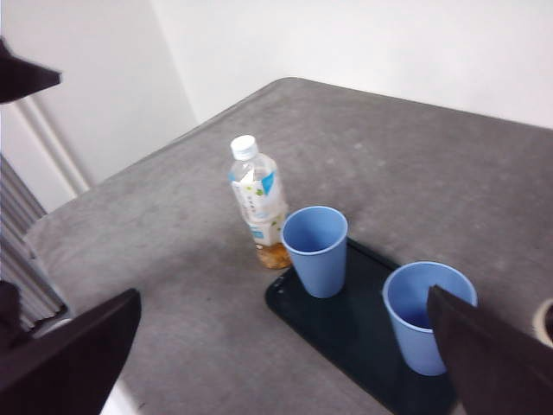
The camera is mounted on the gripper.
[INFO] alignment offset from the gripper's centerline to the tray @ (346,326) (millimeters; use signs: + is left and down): [-79, 243]
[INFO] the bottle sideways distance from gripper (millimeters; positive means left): 36
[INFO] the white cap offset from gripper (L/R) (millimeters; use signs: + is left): 48
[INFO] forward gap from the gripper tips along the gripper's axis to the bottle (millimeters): 355
